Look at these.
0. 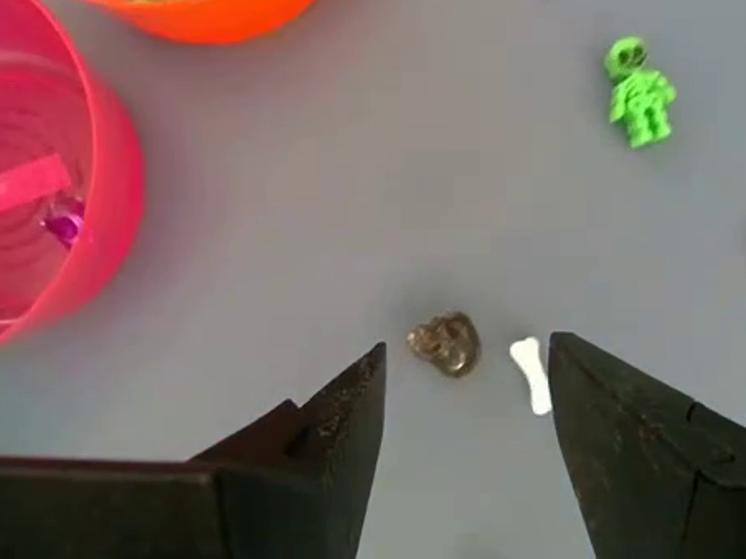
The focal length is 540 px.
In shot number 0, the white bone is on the right.
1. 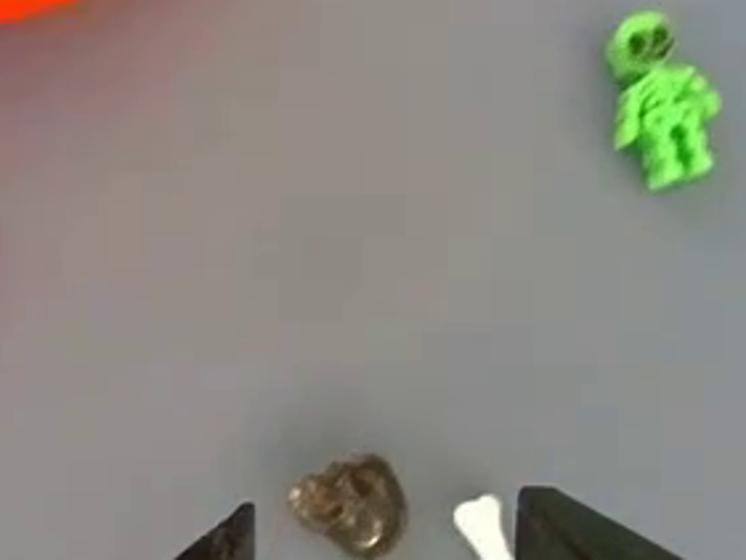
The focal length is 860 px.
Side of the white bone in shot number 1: right.
